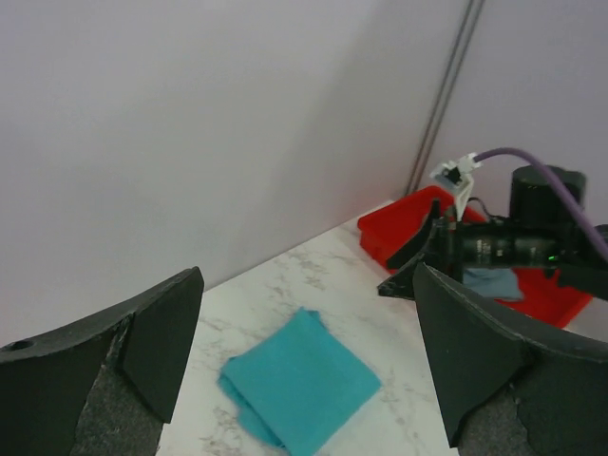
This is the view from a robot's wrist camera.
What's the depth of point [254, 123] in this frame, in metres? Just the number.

0.604

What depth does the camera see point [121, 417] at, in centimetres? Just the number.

8.6

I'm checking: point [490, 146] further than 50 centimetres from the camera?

yes

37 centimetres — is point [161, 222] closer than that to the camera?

no

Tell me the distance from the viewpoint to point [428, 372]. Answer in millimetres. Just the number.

689

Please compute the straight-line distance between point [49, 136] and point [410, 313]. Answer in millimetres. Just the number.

689

